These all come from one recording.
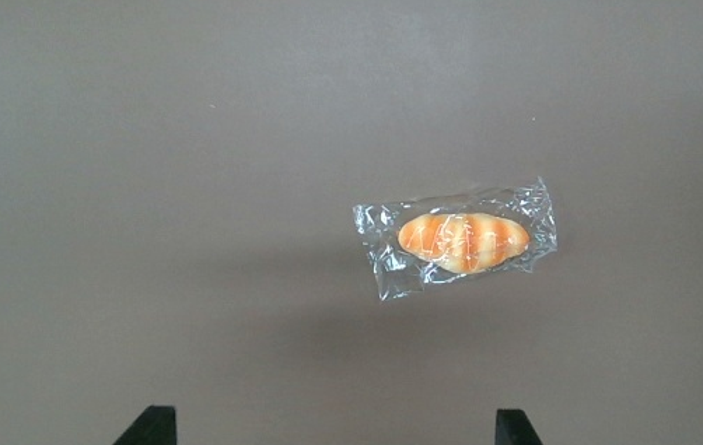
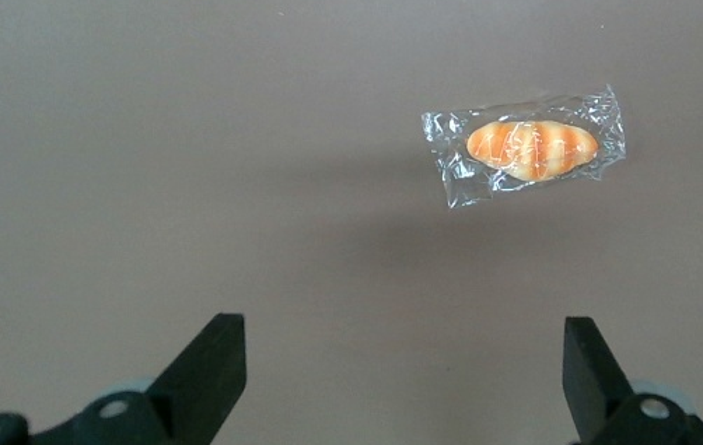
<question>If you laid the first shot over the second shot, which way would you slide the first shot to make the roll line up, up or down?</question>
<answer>Up.</answer>
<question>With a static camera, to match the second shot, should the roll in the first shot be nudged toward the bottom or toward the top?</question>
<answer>Toward the top.</answer>
